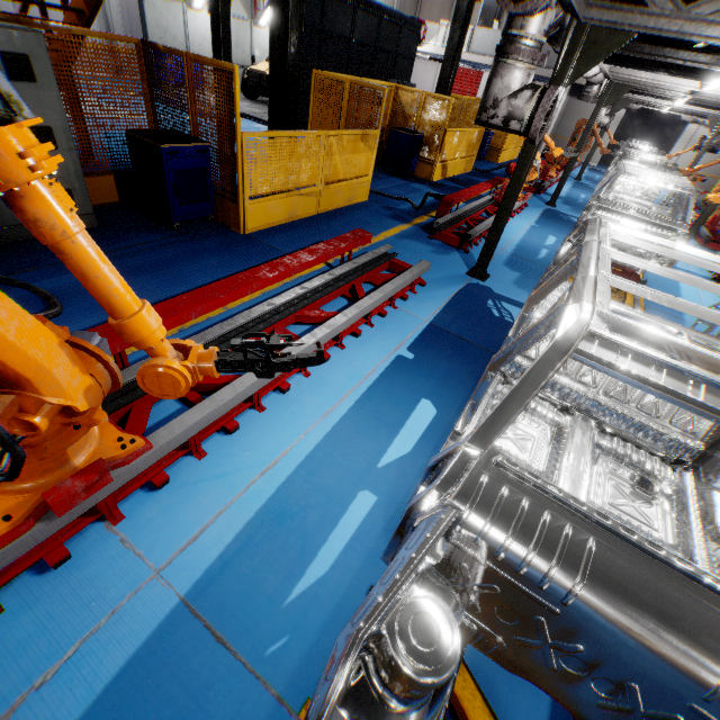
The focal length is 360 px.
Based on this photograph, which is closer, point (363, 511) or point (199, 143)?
point (363, 511)

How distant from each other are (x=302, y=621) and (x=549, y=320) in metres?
2.29

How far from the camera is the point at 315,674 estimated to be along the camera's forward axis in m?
1.96

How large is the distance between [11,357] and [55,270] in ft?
13.0

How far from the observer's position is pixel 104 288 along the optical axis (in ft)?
4.88

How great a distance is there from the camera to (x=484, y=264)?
6301mm

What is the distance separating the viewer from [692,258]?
9.61 feet

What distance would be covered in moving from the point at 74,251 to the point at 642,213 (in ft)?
29.4

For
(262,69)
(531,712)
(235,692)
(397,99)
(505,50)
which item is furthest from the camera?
(262,69)

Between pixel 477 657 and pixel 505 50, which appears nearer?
pixel 477 657

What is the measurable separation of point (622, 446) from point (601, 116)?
60.7 feet

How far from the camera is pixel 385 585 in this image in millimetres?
1339

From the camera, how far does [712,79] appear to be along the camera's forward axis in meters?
6.59

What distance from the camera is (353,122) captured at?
916 cm

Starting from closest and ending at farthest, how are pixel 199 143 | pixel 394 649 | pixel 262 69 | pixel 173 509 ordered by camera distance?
pixel 394 649 < pixel 173 509 < pixel 199 143 < pixel 262 69

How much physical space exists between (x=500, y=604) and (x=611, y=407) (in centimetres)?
244

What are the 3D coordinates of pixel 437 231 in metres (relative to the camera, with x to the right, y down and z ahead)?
(1.58, -2.65, 7.39)

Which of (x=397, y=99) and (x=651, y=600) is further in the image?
(x=397, y=99)

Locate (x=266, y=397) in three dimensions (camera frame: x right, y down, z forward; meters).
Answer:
(-0.89, 0.36, 3.42)

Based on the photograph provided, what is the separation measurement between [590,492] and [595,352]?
65.0 inches

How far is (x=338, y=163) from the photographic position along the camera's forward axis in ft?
24.2

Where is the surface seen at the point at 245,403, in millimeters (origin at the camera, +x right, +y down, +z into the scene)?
(-1020, 387, 3217)

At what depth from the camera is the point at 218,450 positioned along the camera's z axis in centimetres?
290
